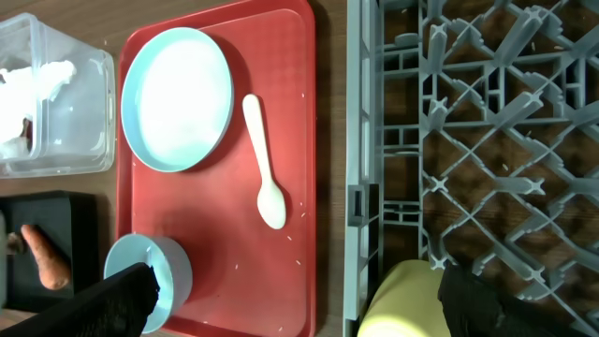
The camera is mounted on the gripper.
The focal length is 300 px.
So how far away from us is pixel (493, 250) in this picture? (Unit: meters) Pixel (493, 250) sits about 0.256 m away.
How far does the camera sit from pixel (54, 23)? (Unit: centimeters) 52.8 cm.
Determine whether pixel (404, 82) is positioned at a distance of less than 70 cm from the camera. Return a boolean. True
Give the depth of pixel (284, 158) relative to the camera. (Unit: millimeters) Roughly 345 mm from the viewpoint.
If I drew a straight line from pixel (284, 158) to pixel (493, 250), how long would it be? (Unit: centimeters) About 21.8 cm, straight-line.
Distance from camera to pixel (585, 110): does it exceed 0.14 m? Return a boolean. True
